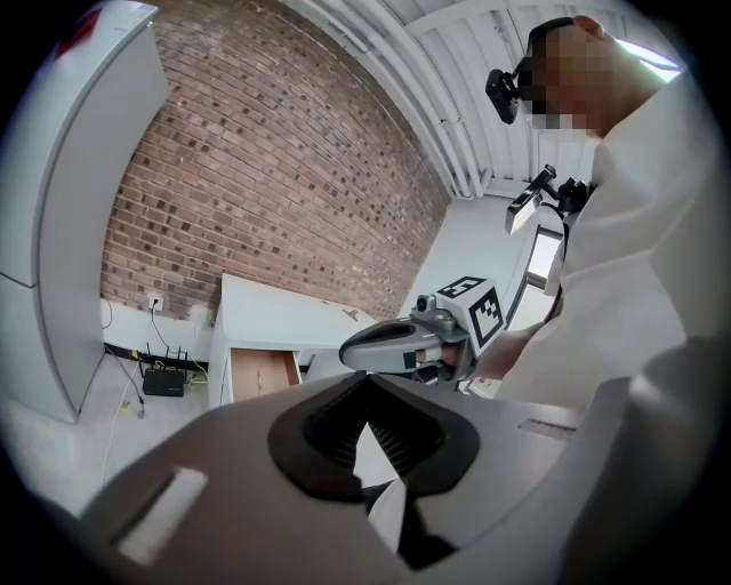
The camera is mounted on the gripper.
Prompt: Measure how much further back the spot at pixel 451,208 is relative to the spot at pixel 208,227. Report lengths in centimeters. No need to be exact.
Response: 143

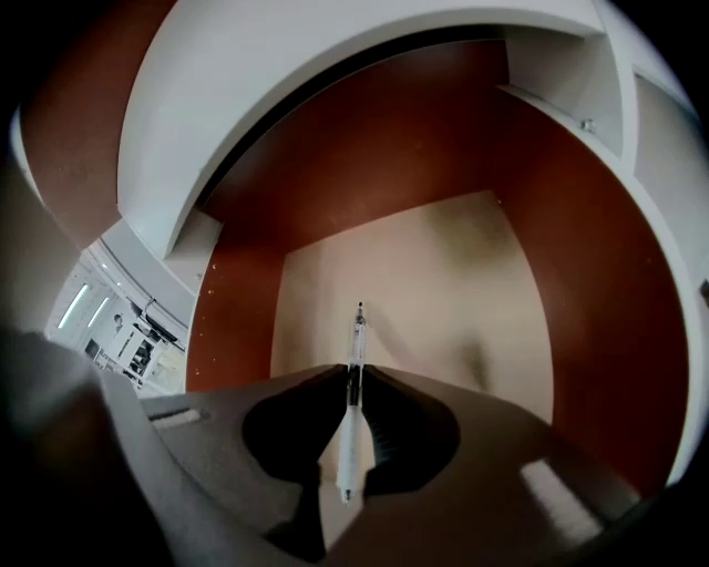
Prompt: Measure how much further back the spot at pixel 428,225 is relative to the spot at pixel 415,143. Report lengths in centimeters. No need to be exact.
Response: 4

